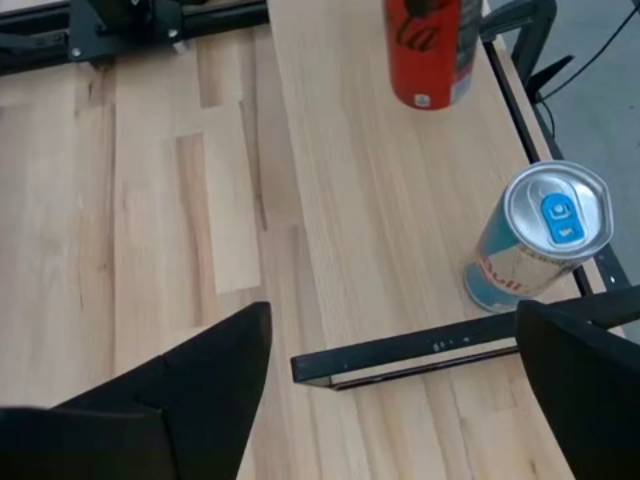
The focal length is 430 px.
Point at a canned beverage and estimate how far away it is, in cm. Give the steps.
Location: (550, 227)
Endpoints: (504, 194), (563, 274)
Size in the image = sqrt((563 - 504)^2 + (274 - 194)^2) = 99 px
True size ≈ 4.9 cm
Distance = focal length * true size / size in the image = 430 * 4.9 / 99 = 21.3 cm
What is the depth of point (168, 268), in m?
0.399
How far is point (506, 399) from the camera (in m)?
0.347
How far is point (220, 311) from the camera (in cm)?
38.2
